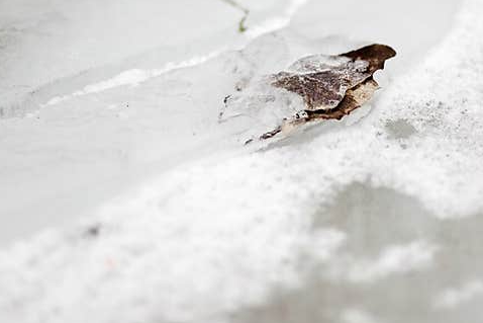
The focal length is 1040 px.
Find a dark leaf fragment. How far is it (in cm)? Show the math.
Pixel: (330, 84)
Edges: (261, 136), (396, 52)
Apparent span = sqrt((396 - 261)^2 + (136 - 52)^2) = 159 px
Physical span: about 6.5 cm
Depth = focal length * physical span / apparent span = 1040 * 6.5 / 159 = 42.5 cm
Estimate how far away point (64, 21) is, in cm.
45.8
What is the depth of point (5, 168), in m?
0.40
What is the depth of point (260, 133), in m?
0.41
